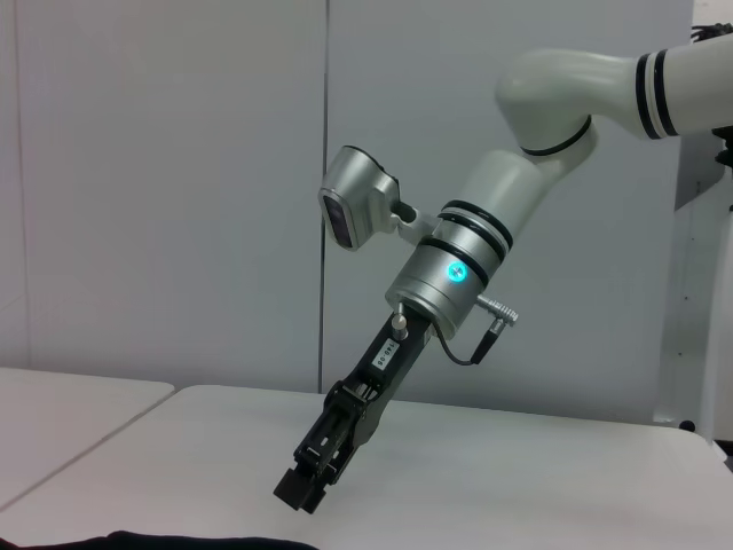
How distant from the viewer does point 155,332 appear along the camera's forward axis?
845 millimetres

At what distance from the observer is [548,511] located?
1.773ft

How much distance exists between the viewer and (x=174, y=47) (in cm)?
77.6

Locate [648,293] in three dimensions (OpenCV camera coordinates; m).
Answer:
(0.306, 0.016, 0.742)

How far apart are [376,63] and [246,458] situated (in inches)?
16.70

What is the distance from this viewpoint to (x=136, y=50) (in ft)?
2.569

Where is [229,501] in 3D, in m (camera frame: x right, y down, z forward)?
(-0.100, 0.173, 0.545)

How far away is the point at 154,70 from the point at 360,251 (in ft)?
1.003

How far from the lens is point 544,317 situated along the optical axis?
76.4 centimetres

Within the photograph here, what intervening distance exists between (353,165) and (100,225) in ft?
1.458

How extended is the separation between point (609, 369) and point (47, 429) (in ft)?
1.902

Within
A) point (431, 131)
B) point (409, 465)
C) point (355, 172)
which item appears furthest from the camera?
point (431, 131)

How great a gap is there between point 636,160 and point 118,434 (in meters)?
0.582

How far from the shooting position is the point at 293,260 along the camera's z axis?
2.631 feet

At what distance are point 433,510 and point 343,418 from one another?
0.144m

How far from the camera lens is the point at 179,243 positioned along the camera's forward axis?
2.692ft

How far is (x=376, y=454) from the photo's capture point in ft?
2.104

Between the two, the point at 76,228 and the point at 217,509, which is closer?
the point at 217,509

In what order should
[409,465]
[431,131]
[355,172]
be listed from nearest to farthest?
[355,172], [409,465], [431,131]

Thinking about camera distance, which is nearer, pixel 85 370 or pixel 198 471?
pixel 198 471

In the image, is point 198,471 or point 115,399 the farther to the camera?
point 115,399

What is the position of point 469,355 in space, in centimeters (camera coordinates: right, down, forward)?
(12.4, 8.7, 78.3)

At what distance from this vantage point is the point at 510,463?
62.8 centimetres
